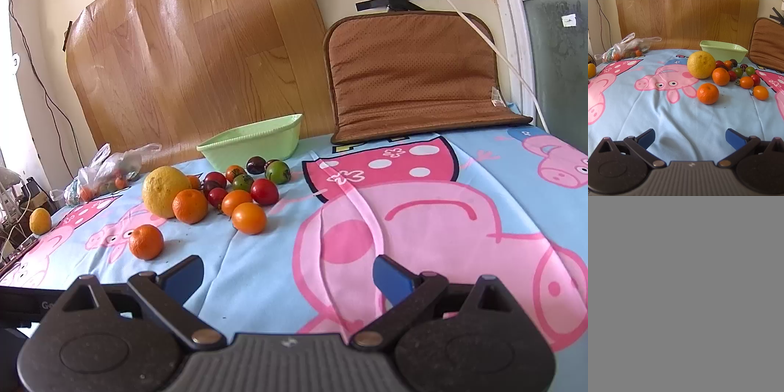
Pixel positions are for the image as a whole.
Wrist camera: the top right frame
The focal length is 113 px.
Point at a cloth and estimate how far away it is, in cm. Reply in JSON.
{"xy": [674, 120], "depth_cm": 17.2}
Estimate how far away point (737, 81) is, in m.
0.240
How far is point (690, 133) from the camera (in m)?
0.155
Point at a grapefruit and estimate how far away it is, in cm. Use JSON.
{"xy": [701, 64], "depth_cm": 22.8}
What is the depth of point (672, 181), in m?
0.044
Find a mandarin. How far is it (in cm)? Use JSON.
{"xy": [708, 94], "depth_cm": 18.2}
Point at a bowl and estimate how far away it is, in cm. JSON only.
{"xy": [724, 51], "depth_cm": 32.4}
